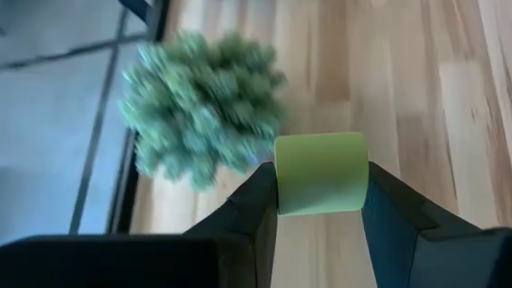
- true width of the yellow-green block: 2.9 cm
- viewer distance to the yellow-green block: 9.3 cm
